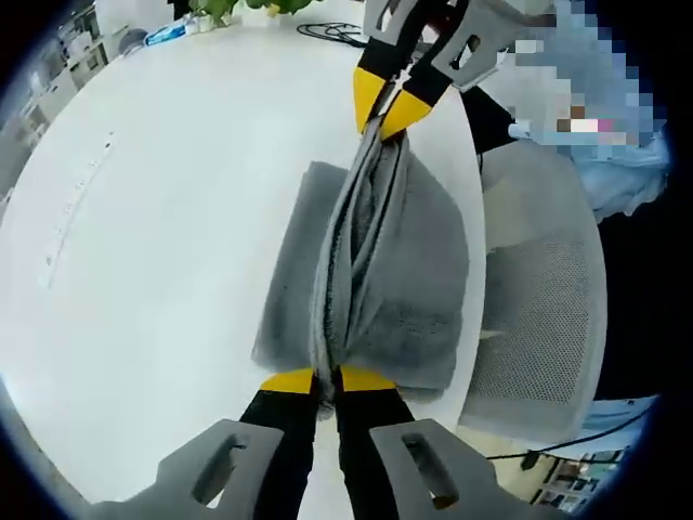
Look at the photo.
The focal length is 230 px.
> Could you tell me how far apart the spot at 305,337 and the spot at 182,111 really are?
About 350 mm.
> what is distance of the spot at 244,332 to the camera
Around 176 mm.
> From the camera, how far is the spot at 178,395?
Roughly 143 mm from the viewpoint.
> Between the spot at 305,337 and the spot at 182,111, which is nearer the lens?
The nearer one is the spot at 305,337.
> What depth does the camera see the spot at 240,183 at?
209 mm or so.
> i need the depth for the spot at 196,387
151 mm or so.
